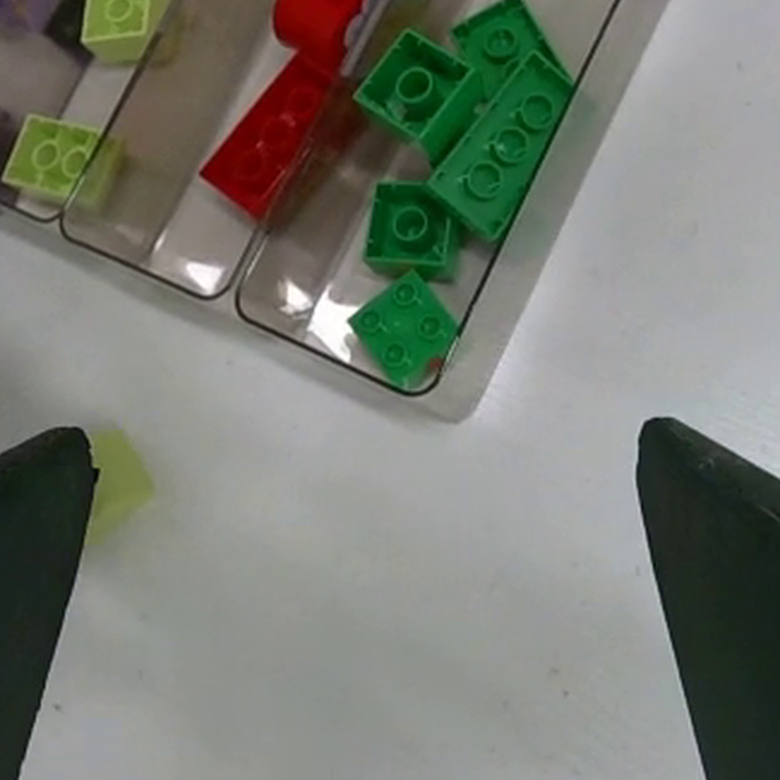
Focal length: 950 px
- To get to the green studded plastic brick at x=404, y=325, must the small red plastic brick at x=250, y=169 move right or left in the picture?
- right
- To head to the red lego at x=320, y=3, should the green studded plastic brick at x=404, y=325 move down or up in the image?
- up
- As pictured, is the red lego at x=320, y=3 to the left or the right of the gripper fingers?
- left
